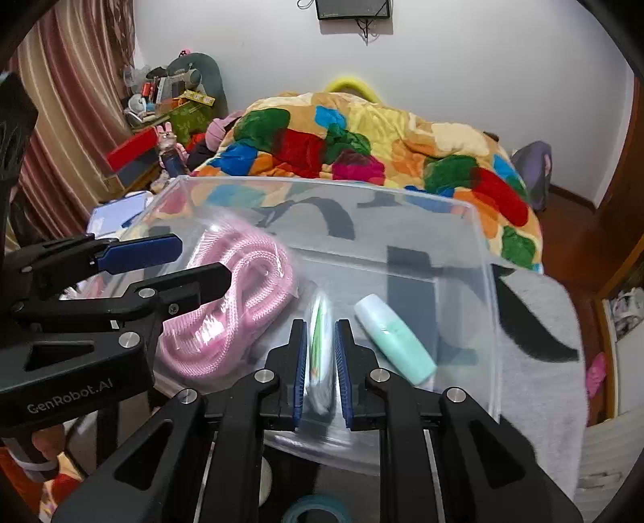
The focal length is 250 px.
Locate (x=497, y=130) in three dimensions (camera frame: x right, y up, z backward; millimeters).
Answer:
(1165, 876, -1098)

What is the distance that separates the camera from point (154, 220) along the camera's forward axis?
0.182 m

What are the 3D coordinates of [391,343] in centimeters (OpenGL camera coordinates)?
(4.8, -4.9, -15.0)

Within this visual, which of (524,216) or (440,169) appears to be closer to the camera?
(524,216)

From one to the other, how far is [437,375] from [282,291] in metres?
0.124

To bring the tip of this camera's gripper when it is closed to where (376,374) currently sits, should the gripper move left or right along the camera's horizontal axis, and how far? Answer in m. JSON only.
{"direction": "right", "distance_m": 0.019}

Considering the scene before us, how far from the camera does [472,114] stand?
3.585 ft

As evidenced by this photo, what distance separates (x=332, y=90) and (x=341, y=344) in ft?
5.250

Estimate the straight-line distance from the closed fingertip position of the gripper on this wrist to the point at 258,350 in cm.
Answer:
5.8

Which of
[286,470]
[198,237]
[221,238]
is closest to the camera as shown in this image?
[286,470]

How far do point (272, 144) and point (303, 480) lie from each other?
2.155ft

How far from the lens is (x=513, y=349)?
5.57 inches

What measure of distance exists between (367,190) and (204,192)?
143mm

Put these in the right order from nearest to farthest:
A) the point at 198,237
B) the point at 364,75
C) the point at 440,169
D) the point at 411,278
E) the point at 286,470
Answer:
the point at 286,470
the point at 411,278
the point at 198,237
the point at 440,169
the point at 364,75

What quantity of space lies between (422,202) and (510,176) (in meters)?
0.597

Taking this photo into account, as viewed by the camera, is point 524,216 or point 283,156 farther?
point 283,156

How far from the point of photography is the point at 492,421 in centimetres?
4.8

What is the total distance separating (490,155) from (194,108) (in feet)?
5.346

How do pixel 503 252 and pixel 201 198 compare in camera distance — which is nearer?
pixel 201 198

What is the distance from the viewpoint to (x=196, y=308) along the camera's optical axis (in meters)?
0.097

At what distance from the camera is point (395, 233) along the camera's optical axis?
0.601 ft

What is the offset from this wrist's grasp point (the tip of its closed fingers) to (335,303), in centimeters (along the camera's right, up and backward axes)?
(1.3, 0.9, -5.9)

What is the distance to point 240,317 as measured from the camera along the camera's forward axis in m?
0.151

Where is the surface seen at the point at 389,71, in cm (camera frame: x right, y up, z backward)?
(42.6, 114.1, -107.4)

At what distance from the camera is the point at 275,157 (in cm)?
59.3

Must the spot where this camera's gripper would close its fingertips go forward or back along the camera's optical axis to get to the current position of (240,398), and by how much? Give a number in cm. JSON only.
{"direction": "back", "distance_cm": 6.4}

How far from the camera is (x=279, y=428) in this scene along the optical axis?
0.216ft
